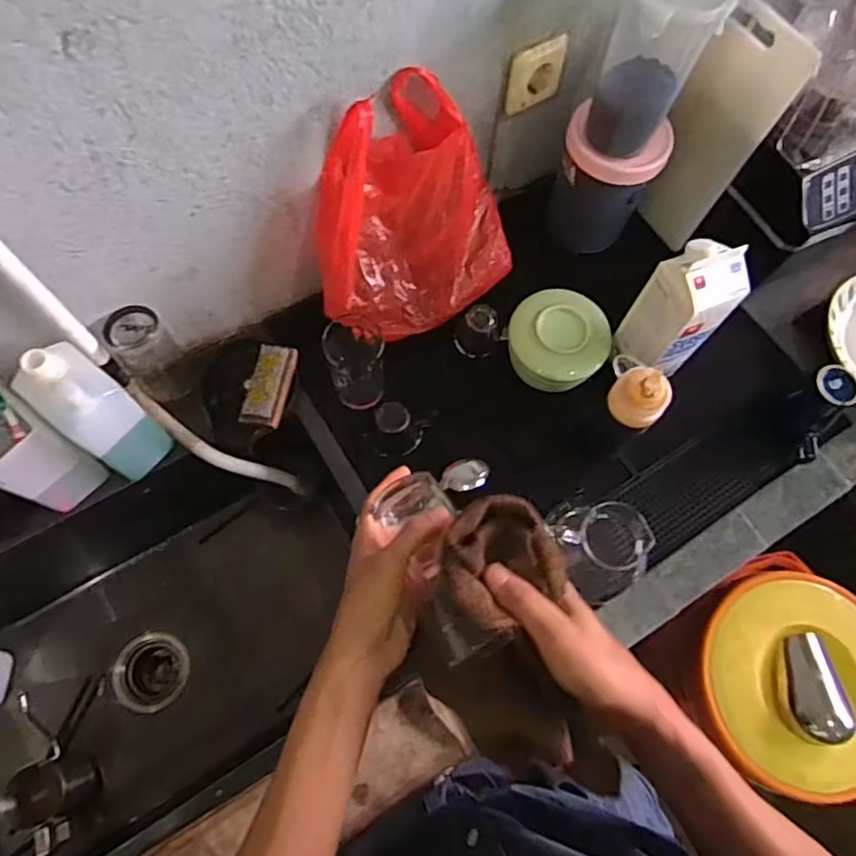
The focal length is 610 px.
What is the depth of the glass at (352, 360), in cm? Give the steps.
Endpoints: (349, 327), (350, 409)
Actual size ≈ 10.1 cm
Apparent size = √((350 - 349)² + (409 - 327)²) = 82 px
Distance = focal length · actual size / apparent size = 610 · 10.1 / 82 = 75.1 cm
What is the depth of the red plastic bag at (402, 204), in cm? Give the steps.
Endpoints: (414, 67), (414, 335)
Actual size ≈ 31.6 cm
Apparent size = 335 - 67 = 268 px
Distance = focal length · actual size / apparent size = 610 · 31.6 / 268 = 71.9 cm
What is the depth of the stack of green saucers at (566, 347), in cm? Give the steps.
Endpoints: (507, 340), (612, 340)
Actual size ≈ 14.0 cm
Apparent size = 612 - 507 = 105 px
Distance = focal length · actual size / apparent size = 610 · 14.0 / 105 = 81.3 cm
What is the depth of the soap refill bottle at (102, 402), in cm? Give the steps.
Endpoints: (24, 353), (154, 467)
Actual size ≈ 19.2 cm
Apparent size = √((154 - 24)² + (467 - 353)²) = 173 px
Distance = focal length · actual size / apparent size = 610 · 19.2 / 173 = 67.7 cm
